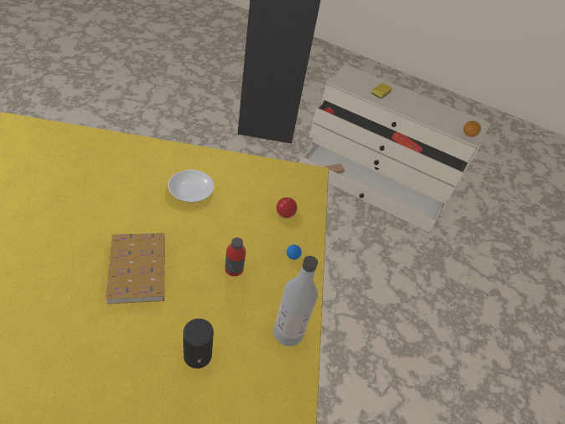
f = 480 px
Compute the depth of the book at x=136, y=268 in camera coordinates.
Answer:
It's roughly 1.23 metres from the lens.
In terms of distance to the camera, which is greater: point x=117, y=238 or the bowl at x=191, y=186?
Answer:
My answer is the bowl at x=191, y=186.
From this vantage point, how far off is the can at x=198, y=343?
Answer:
Somewhere near 1.02 metres.
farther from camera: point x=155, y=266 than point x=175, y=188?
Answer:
No.
